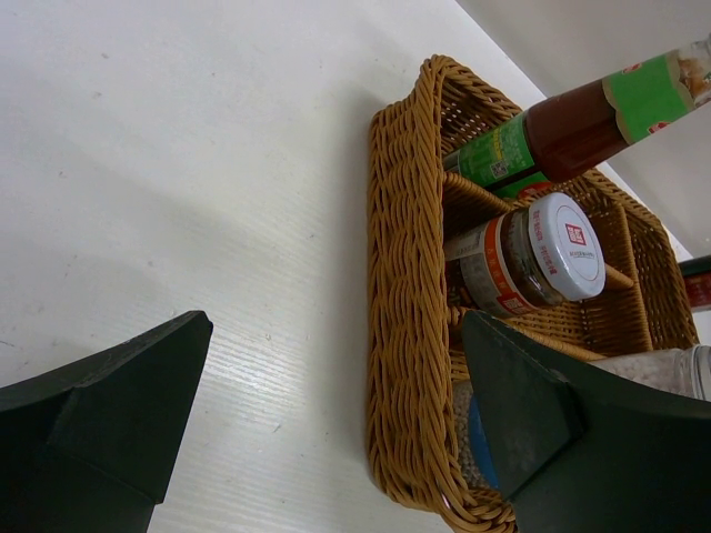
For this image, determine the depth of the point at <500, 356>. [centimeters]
Approximately 11.1 cm
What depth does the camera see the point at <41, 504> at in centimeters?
Approximately 7.2 cm
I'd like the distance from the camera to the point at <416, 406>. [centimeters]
Approximately 21.1 cm
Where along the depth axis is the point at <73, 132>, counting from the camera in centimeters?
Approximately 19.6 cm
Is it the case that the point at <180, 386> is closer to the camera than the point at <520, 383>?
No
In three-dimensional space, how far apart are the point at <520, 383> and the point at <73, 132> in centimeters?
Approximately 21.1 cm
